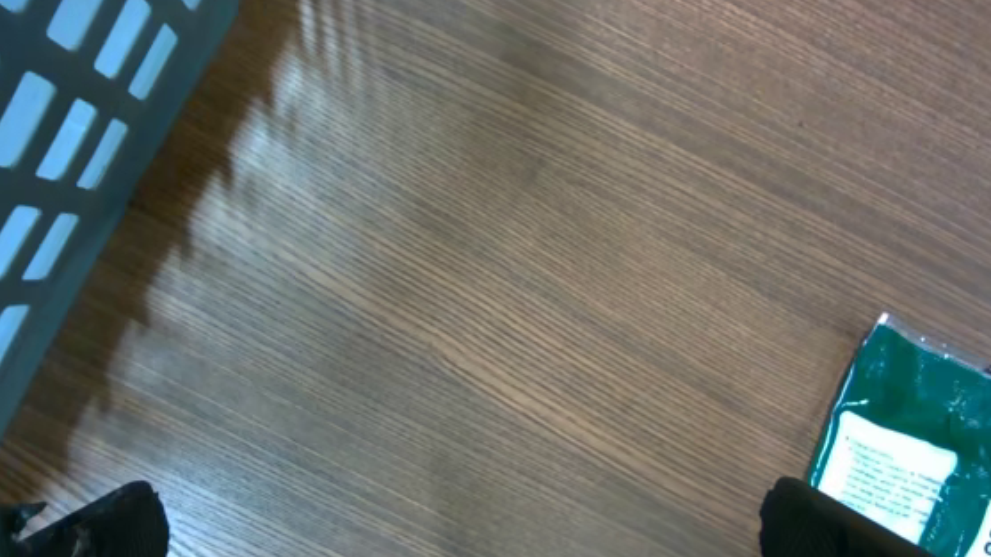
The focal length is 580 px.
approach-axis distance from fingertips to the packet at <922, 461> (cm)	12.3
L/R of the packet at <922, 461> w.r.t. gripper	right
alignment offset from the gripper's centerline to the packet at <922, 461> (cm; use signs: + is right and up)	(19.7, -9.6)
